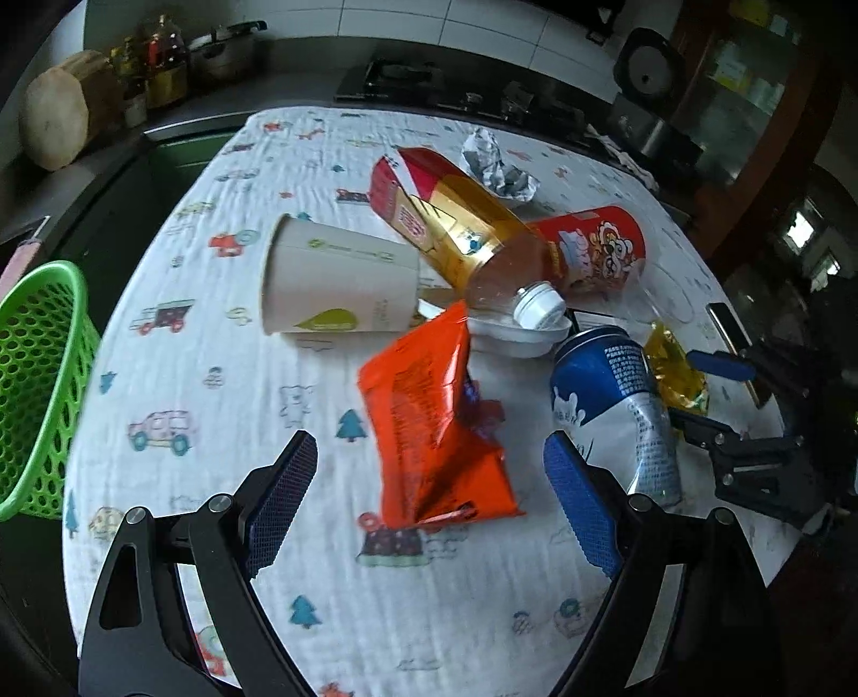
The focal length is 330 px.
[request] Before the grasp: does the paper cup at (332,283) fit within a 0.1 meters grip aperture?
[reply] yep
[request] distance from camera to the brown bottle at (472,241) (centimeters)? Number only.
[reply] 18.6
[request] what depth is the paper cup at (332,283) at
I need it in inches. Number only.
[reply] 6.4
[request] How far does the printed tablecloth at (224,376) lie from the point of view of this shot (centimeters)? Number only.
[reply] 17.1
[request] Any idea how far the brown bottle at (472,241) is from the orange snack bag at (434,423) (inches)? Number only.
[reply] 4.4
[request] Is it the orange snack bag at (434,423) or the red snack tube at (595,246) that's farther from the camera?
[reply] red snack tube
